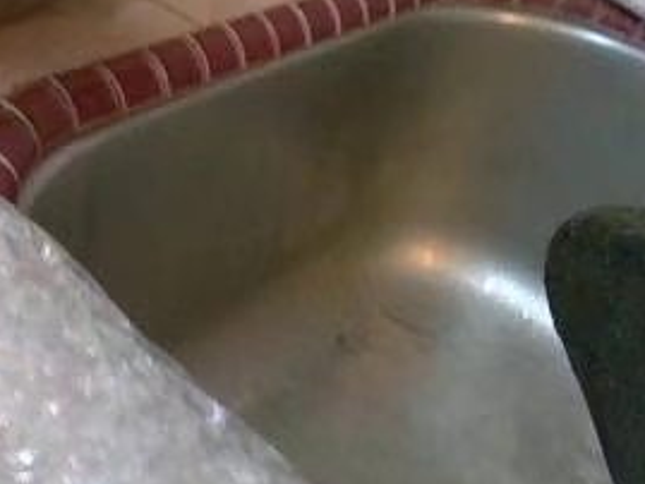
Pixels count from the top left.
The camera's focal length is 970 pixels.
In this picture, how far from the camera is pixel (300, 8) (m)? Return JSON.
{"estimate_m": 0.354}
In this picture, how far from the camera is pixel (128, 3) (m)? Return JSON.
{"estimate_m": 0.321}
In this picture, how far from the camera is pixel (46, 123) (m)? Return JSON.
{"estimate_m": 0.258}
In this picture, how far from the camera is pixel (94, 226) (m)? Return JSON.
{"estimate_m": 0.292}
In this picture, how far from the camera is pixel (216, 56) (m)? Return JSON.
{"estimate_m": 0.317}
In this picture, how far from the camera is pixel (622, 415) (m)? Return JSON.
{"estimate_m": 0.097}
